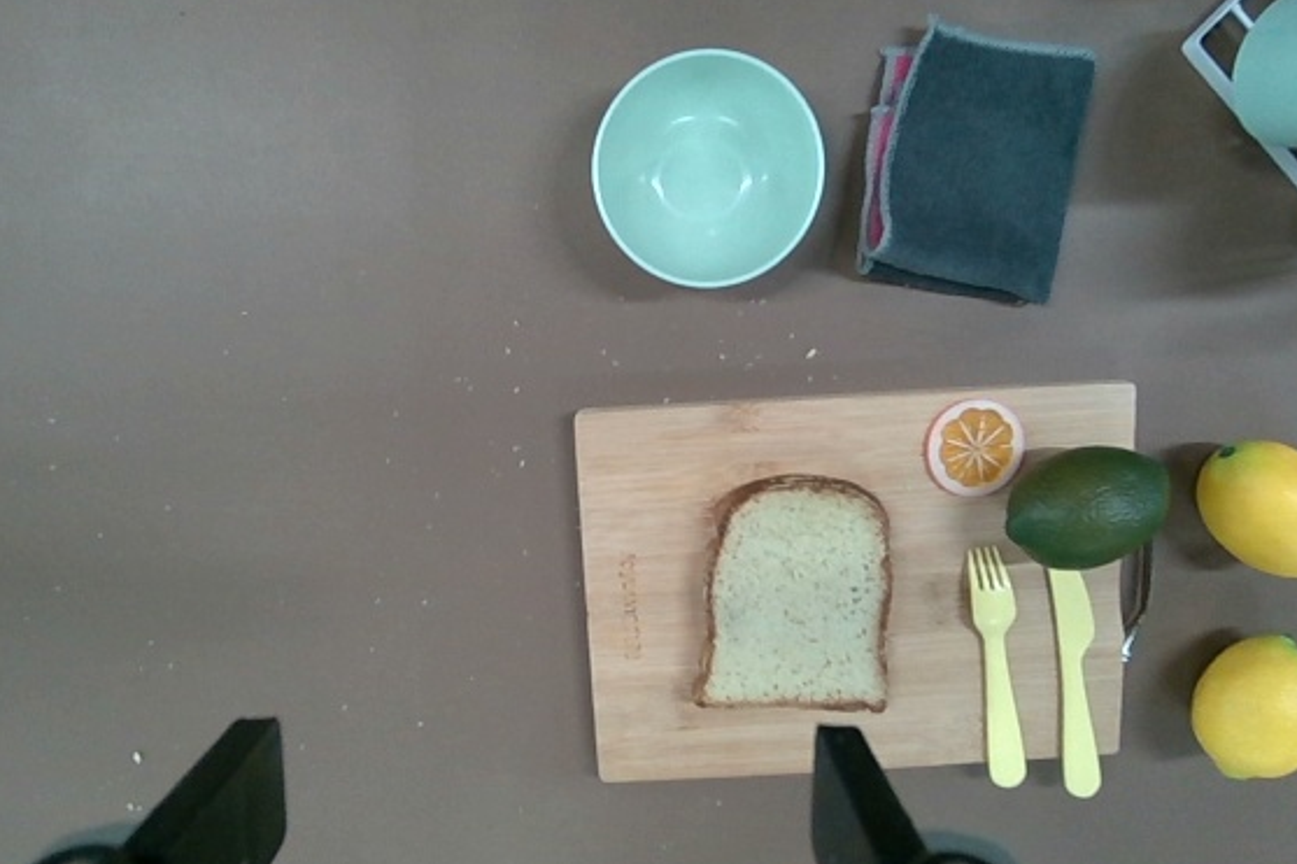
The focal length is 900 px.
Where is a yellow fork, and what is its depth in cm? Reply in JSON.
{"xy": [990, 588], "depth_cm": 53.2}
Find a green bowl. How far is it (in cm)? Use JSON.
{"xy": [706, 168], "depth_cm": 49.9}
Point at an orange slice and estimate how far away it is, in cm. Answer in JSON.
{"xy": [974, 438], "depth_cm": 52.1}
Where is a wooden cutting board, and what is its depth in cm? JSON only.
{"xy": [660, 466], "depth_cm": 53.1}
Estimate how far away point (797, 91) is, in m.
0.507
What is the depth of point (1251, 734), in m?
0.515
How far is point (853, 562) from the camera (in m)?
0.538
